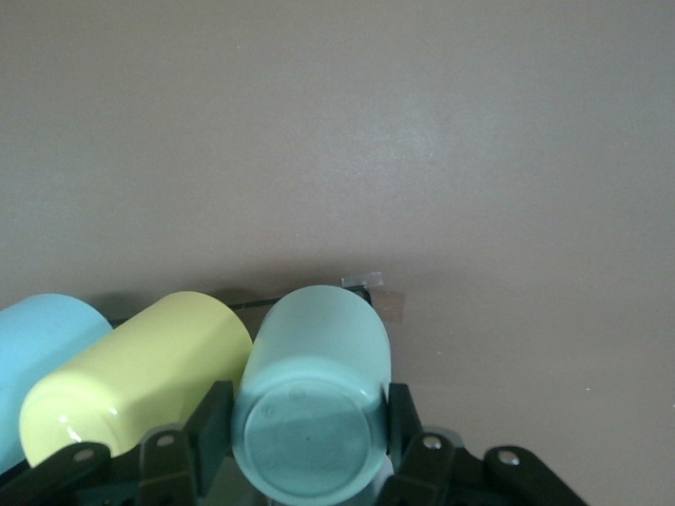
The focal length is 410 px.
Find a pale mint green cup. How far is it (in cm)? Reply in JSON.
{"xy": [317, 368], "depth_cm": 13.4}
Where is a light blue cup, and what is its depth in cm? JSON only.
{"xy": [42, 348], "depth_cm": 19.3}
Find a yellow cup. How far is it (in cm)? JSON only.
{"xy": [137, 368], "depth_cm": 16.5}
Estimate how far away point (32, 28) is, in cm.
29.1
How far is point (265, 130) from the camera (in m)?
0.297
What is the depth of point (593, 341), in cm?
31.1
